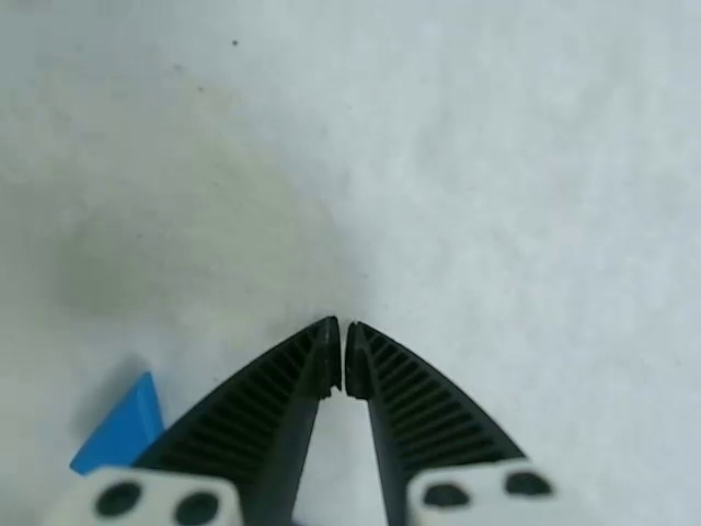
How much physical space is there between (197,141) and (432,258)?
0.190 feet

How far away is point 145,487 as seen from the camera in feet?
0.236

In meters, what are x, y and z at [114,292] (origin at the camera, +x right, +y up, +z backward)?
(-0.061, -0.007, -0.122)

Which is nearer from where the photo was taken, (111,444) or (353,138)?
(353,138)

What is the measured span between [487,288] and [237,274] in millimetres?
59

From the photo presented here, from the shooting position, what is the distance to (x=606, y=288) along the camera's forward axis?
11.4cm

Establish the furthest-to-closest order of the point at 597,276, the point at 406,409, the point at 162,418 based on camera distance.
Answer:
the point at 162,418 → the point at 597,276 → the point at 406,409

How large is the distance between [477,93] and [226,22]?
5.2cm

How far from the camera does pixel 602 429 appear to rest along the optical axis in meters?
0.128

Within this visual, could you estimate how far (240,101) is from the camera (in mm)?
103

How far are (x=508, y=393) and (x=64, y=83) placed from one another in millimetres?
125

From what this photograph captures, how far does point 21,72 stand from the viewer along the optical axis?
0.104m

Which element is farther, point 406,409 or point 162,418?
point 162,418

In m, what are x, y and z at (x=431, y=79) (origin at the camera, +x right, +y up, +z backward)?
(0.014, 0.037, -0.100)

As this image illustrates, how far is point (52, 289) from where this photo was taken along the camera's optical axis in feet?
0.402

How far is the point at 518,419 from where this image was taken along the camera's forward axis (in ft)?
0.422

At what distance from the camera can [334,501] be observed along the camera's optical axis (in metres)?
0.142

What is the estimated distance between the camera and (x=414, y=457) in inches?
3.27

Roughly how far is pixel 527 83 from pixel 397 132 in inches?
1.08

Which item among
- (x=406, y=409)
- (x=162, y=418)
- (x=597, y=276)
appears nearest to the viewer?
(x=406, y=409)

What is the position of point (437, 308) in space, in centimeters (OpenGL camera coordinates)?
(1.8, -1.1, -11.8)

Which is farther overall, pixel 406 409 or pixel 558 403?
pixel 558 403

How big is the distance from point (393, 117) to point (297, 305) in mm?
49
